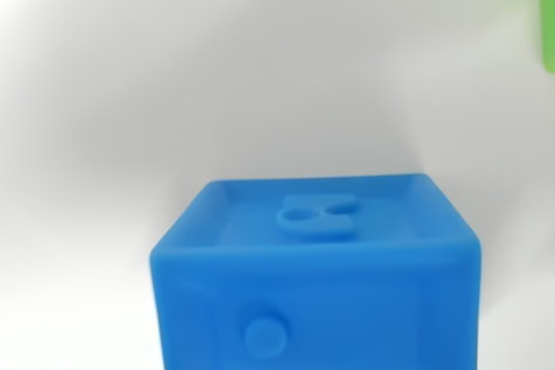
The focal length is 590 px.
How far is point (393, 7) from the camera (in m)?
0.133
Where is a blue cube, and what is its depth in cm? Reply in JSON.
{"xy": [317, 299], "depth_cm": 10.1}
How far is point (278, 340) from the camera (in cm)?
10.3
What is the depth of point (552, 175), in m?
0.144
